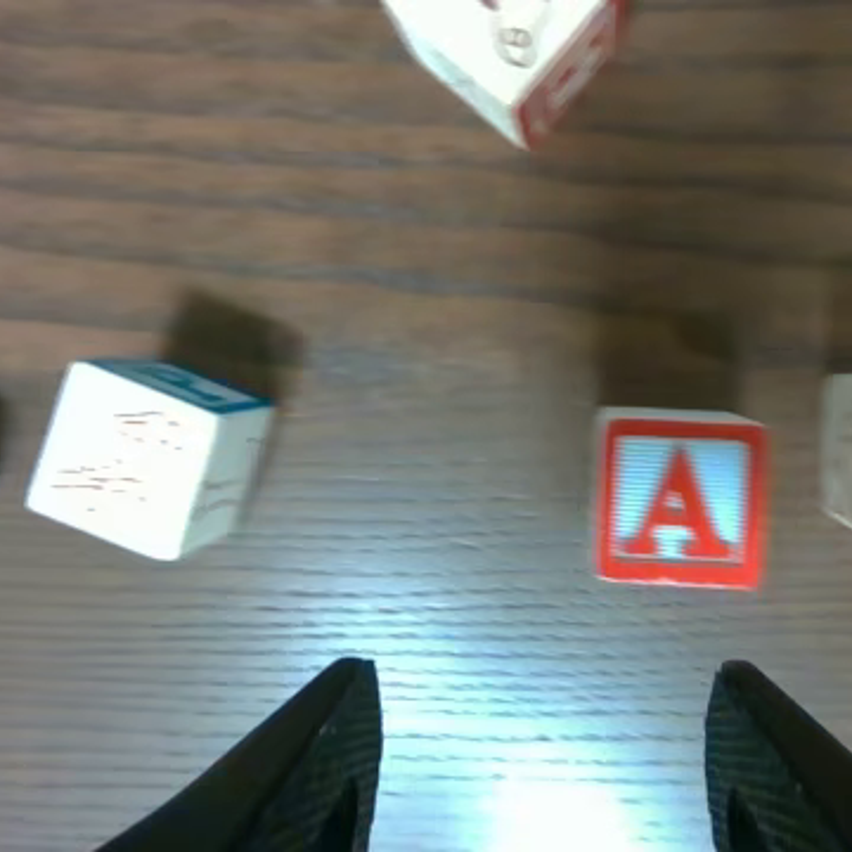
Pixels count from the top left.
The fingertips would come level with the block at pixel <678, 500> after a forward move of 4.5 cm.
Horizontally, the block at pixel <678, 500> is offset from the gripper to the right.
